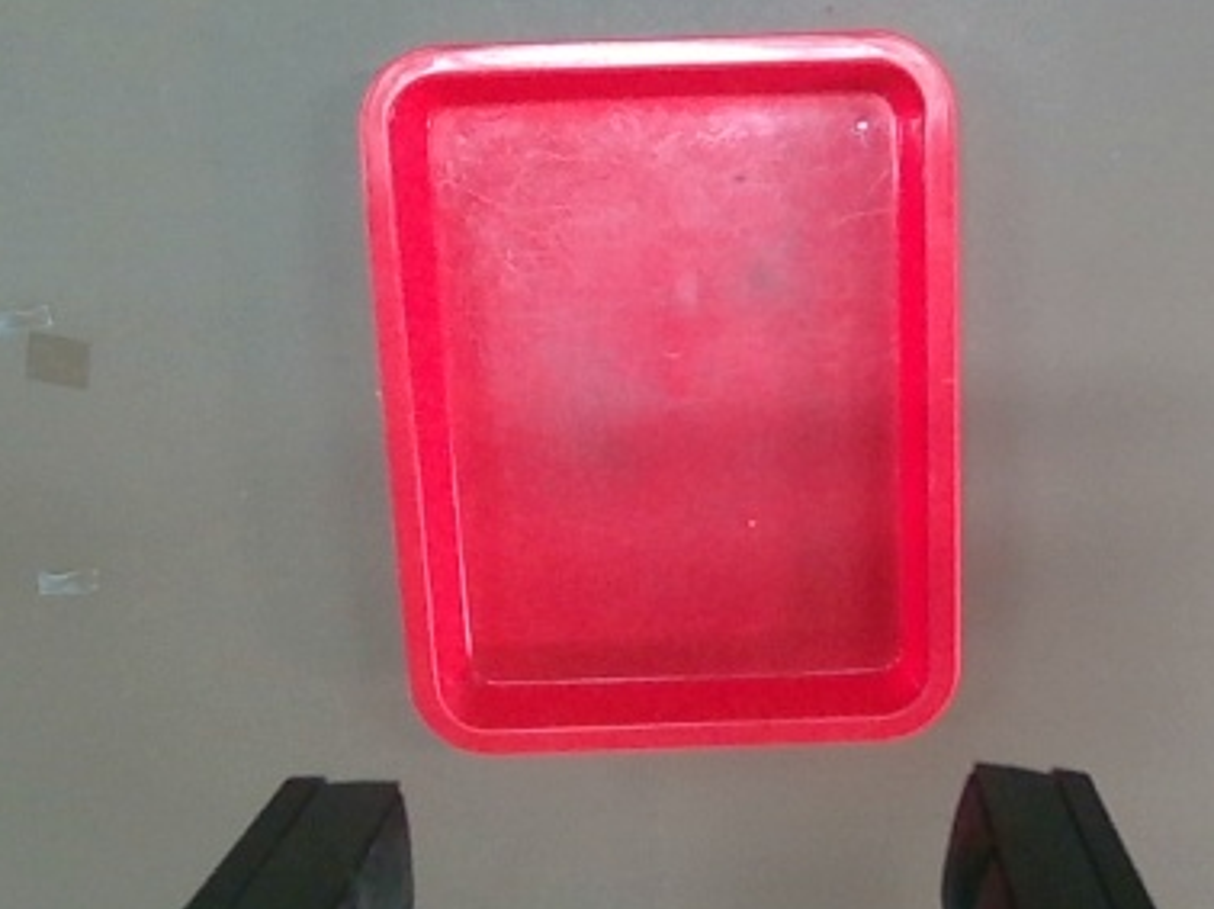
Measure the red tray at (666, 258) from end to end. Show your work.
Real span ≈ 32.9 cm
Opposite edges: (655, 44), (680, 743)
Span in the image = sqrt((680 - 655)^2 + (743 - 44)^2) = 699 px
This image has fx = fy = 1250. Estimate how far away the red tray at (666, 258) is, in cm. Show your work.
Depth = focal length * real span / span in the image = 1250 * 32.9 / 699 = 58.8 cm
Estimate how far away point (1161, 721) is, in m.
0.635
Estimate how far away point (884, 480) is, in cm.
60.9
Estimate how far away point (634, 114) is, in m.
0.575
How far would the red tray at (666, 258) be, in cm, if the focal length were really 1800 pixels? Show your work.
Depth = focal length * real span / span in the image = 1800 * 32.9 / 699 = 84.7 cm
